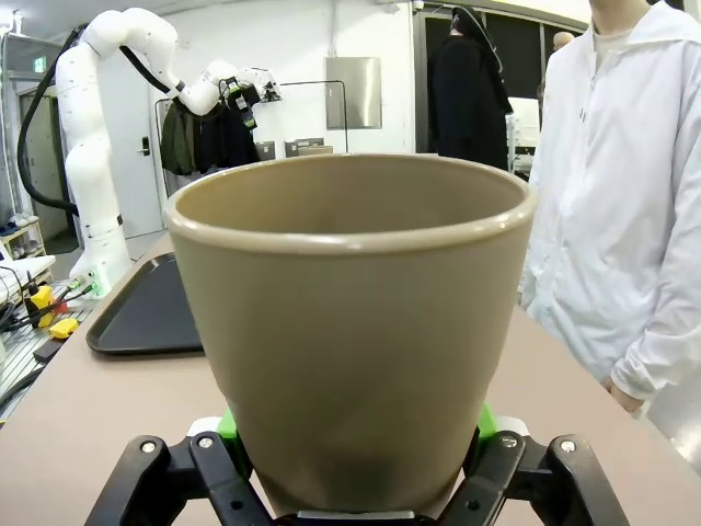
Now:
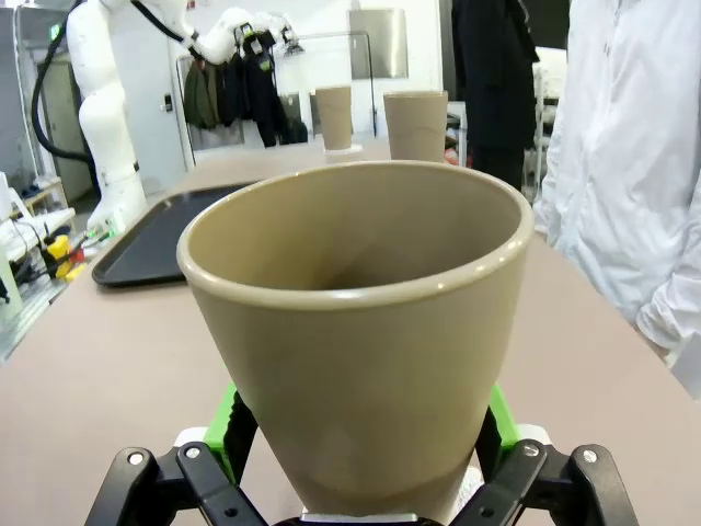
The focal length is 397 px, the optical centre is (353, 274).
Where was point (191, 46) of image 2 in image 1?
[175, 97]
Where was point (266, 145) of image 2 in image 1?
hidden
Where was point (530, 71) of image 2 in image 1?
[503, 122]
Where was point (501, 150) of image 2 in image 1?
hidden
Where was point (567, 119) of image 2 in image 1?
[543, 184]
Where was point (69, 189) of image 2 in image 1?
[46, 228]
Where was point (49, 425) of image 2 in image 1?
[61, 497]
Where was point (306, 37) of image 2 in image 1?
[283, 84]
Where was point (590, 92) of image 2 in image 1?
[566, 157]
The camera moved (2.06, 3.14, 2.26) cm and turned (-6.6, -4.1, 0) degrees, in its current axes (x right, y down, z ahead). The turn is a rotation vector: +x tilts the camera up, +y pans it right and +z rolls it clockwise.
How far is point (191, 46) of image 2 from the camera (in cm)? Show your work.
In image 1: (175, 97)
Lens distortion: too large to triangulate
Depth: about 91.8 cm
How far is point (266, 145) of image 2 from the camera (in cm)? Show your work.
In image 1: hidden, so can't triangulate
Depth: about 376.9 cm
